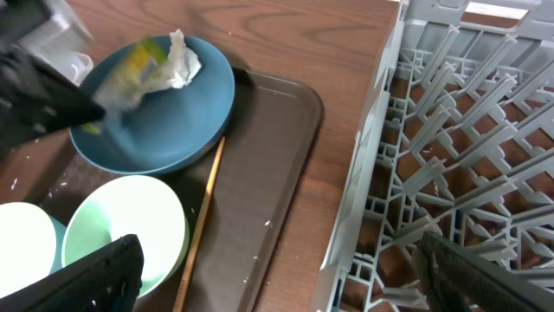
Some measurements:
how far is the wooden stick near 185,280 in front of gripper along the direction its pointing
(Unit: mm) Tell me briefly.

Something like 135 mm.

Check: the wooden stick near 185,280 lies to the left of the end effector?

Yep.

